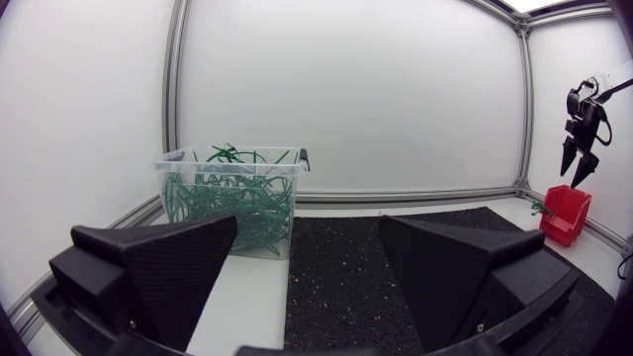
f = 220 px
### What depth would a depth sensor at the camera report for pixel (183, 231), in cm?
6.2 cm

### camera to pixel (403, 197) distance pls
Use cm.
61.3 cm

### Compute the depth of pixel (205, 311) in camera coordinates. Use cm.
22.4 cm

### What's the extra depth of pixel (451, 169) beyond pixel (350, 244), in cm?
24.7 cm

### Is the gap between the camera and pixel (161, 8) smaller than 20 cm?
no

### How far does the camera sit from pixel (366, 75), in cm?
58.5 cm

